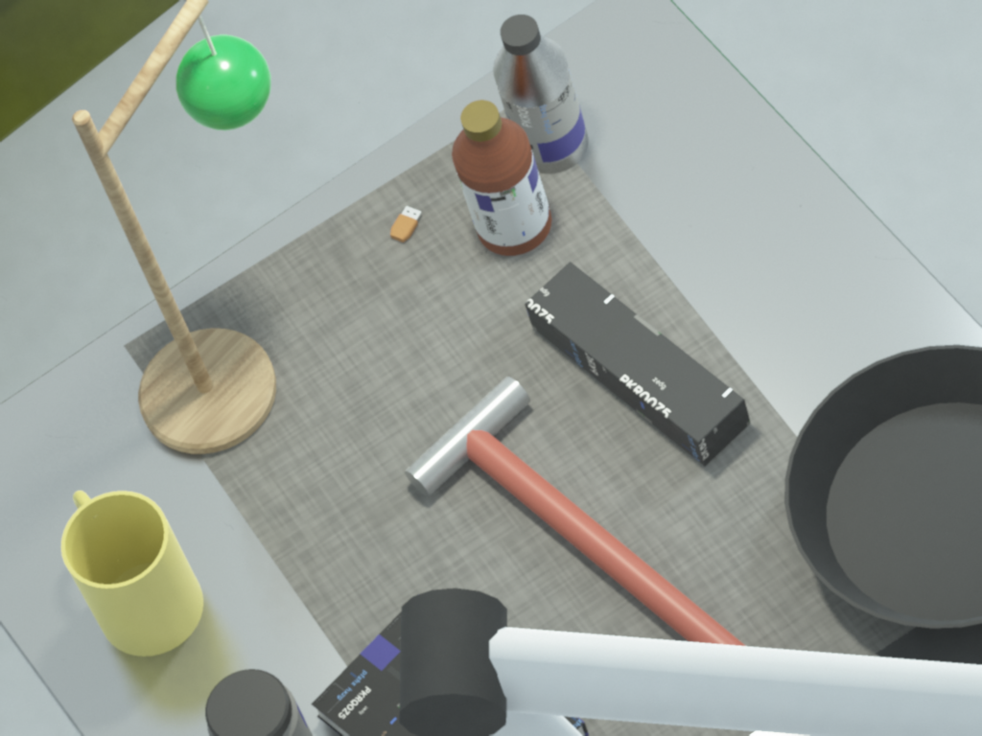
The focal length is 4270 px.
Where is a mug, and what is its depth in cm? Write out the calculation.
Pixel: (131, 572)
Edges: (93, 498), (170, 648)
Size in the image = √((170 − 93)² + (648 − 498)²) = 169 px
True size ≈ 13.4 cm
Distance from the camera = focal length × true size / size in the image = 4270 × 13.4 / 169 = 338.6 cm
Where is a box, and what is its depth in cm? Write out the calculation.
Pixel: (638, 363)
Edges: (543, 286), (732, 439)
Size in the image = √((732 − 543)² + (439 − 286)²) = 243 px
True size ≈ 19.7 cm
Distance from the camera = focal length × true size / size in the image = 4270 × 19.7 / 243 = 346.2 cm
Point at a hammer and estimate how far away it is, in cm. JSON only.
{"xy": [555, 509], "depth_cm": 322.9}
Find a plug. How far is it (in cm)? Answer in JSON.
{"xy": [405, 224], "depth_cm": 340.6}
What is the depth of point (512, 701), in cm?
256.2
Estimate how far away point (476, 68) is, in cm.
442.8
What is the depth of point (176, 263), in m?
4.370
